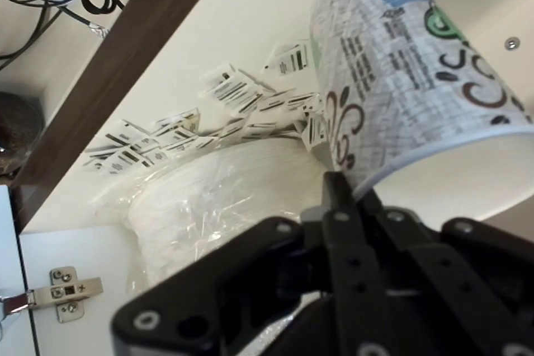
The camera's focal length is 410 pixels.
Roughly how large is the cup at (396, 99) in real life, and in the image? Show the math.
Physical size ≈ 12.9 cm
Edges: (312, 11), (501, 210)
Size in the image = √((501 − 312)² + (210 − 11)²) = 274 px
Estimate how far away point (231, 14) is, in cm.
25.3
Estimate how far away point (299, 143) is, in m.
0.435
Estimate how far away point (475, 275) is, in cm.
9.3
